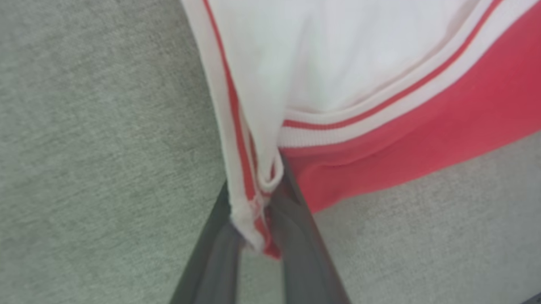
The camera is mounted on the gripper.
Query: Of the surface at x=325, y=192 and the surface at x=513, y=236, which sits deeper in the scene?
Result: I think the surface at x=513, y=236.
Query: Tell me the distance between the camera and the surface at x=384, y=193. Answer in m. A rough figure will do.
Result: Looks like 0.11 m.
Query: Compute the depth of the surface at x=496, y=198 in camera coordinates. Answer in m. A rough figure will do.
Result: Approximately 0.13 m.
